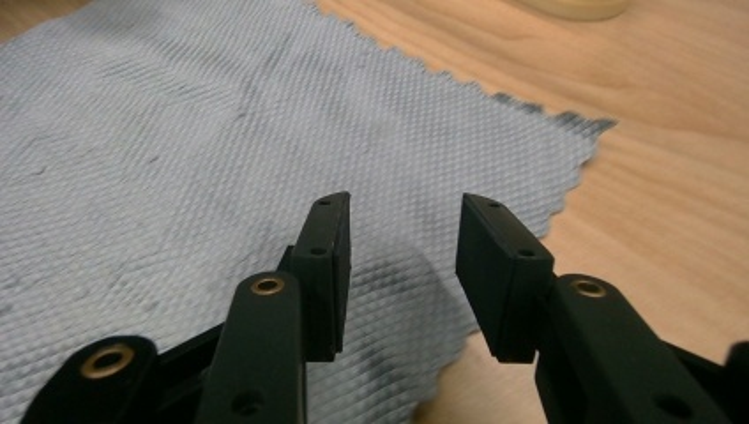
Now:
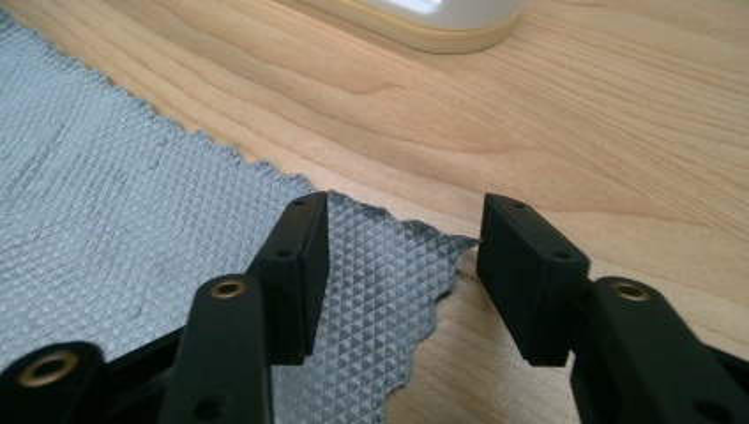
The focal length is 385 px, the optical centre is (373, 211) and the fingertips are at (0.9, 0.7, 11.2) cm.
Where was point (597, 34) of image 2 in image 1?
[696, 18]
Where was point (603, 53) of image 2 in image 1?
[700, 31]
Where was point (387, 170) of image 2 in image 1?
[536, 89]
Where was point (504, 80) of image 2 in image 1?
[620, 41]
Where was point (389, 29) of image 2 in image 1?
out of view
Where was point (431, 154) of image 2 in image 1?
[566, 83]
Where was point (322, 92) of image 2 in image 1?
[479, 35]
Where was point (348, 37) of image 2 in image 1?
[495, 1]
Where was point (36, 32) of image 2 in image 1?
out of view
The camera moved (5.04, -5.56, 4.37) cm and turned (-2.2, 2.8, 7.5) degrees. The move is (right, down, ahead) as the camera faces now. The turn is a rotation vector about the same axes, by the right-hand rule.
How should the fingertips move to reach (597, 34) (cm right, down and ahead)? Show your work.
Match in image 1: (696, 18)
Lens distortion: small
Corrected for the turn = (696, 18) rotated by (2.2, -2.8, -7.5) degrees = (644, -32)
Shift in y = -32 - 34 = -66 px
Pixels from centre = -32 - 211 = -243 px
Depth = (focal length × move down - pixels from centre × move ahead) / shift = (385 × (-5.56) - (-243) × 4.37) / (-66) = (-2140.6 - (-1061.91)) / (-66) = -1078.69 / (-66) = 16.3 cm
Right of the camera = (x - centre x) × depth / focal length = (597 - 373) × 16.3 / 385 = 9.5 cm
Down from the camera = (y - centre y) × depth / focal length = (34 - 211) × 16.3 / 385 = -7.5 cm
From the fingertips = (right, down, depth) - fingertips = (9.5, -7.5, 16.3) - (0.9, 0.7, 11.2) = (8.6, -8.2, 5.1) cm
Between the fingers? no
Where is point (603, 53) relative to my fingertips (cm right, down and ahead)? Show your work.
Match in image 1: (700, 31)
Lens distortion: small
Corrected for the turn = (700, 31) rotated by (2.2, -2.8, -7.5) degrees = (649, -20)
Shift in y = -20 - 53 = -73 px
Pixels from centre = -20 - 211 = -231 px
Depth = (focal length × move down - pixels from centre × move ahead) / shift = (385 × (-5.56) - (-231) × 4.37) / (-73) = (-2140.6 - (-1009.47)) / (-73) = -1131.13 / (-73) = 15.5 cm
Right of the camera = (x - centre x) × depth / focal length = (603 - 373) × 15.5 / 385 = 9.3 cm
Down from the camera = (y - centre y) × depth / focal length = (53 - 211) × 15.5 / 385 = -6.4 cm
From the fingertips = (right, down, depth) - fingertips = (9.3, -6.4, 15.5) - (0.9, 0.7, 11.2) = (8.4, -7.1, 4.3) cm
Between the fingers? no
